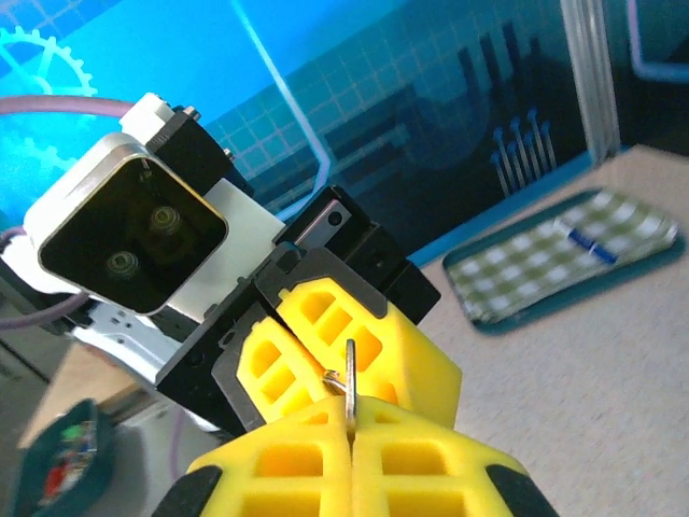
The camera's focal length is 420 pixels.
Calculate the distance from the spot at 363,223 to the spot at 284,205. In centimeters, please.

60.5

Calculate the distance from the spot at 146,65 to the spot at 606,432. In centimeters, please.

75.9

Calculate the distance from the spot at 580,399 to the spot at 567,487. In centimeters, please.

10.3

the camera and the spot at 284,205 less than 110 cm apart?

yes

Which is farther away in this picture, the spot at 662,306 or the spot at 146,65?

spot at 146,65

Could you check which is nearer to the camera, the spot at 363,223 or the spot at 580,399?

spot at 363,223

